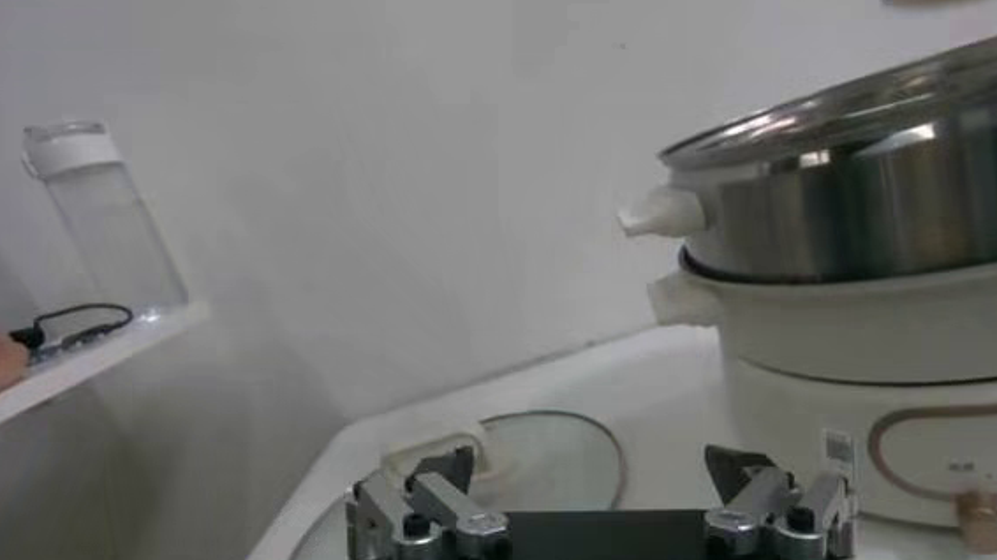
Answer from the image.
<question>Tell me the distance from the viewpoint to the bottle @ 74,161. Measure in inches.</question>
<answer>In camera coordinates, the bottle @ 74,161 has a depth of 21.8 in.</answer>
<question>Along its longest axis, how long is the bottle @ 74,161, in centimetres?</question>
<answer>The maximum extent of the bottle @ 74,161 is roughly 19.9 cm.</answer>
